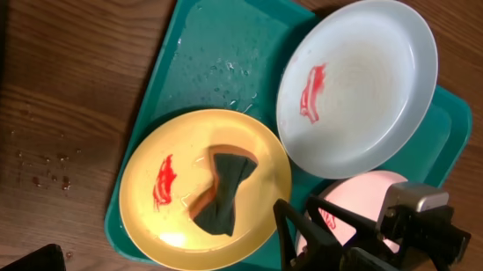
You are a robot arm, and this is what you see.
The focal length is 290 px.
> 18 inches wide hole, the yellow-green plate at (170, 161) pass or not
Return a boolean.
true
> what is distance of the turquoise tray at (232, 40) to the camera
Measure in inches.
around 11.0 inches
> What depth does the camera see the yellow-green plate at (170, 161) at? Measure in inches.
around 11.7 inches
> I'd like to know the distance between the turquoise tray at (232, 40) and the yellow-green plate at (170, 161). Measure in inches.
around 5.4 inches
